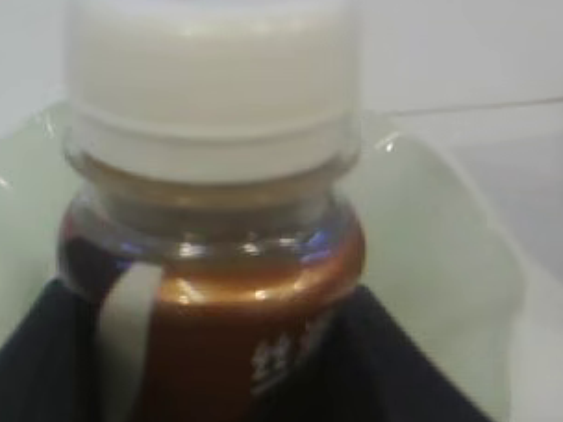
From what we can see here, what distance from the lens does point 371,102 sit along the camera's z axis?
0.51 m

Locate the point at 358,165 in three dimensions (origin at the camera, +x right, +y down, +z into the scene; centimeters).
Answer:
(3.3, -2.0, 40.2)

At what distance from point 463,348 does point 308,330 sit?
24.8 cm

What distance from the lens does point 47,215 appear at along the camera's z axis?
37.5cm

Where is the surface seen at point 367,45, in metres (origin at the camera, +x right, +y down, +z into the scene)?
(0.052, -0.099, 0.544)

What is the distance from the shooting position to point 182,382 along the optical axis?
98 millimetres

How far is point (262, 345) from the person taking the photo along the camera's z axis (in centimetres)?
9.8

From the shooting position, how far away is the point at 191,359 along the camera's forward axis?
0.317ft

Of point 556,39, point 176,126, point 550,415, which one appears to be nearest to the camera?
point 176,126

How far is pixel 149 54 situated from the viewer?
88mm

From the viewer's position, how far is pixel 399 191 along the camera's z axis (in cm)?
39.0

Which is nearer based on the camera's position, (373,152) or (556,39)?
(373,152)

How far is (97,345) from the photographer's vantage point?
10.2 cm

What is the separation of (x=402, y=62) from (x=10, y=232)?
0.27 metres

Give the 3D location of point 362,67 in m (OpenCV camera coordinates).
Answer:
(0.046, -0.083, 0.525)

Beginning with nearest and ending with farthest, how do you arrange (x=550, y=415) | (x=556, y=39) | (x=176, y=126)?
(x=176, y=126), (x=550, y=415), (x=556, y=39)

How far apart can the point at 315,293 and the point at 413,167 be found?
294 mm

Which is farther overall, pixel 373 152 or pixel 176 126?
pixel 373 152

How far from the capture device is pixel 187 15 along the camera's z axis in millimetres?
88

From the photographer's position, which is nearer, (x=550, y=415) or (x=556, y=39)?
(x=550, y=415)

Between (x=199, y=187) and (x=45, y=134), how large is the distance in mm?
297

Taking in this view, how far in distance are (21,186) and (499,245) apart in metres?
0.19

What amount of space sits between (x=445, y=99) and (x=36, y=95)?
0.23 metres
